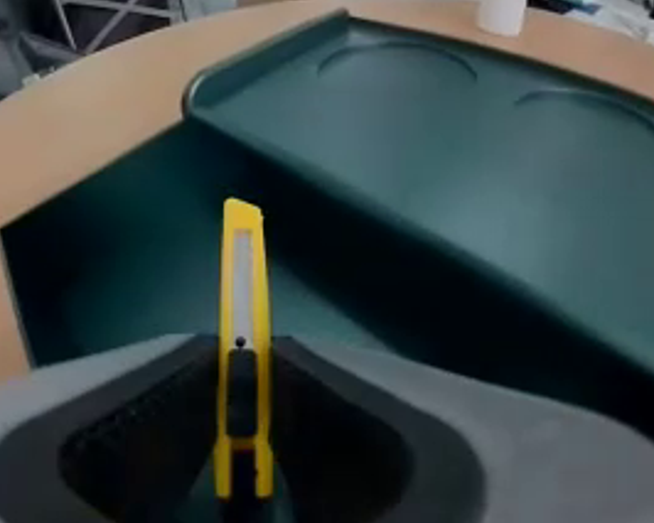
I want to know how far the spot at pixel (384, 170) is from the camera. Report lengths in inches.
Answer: 5.4 inches
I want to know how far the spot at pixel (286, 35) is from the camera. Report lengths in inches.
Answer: 7.3 inches
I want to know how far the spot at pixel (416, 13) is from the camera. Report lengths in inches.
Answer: 17.3 inches
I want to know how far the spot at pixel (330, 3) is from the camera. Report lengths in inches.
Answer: 18.5 inches
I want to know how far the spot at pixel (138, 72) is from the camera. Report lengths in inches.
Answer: 13.5 inches
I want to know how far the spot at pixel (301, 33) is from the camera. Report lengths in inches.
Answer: 7.5 inches
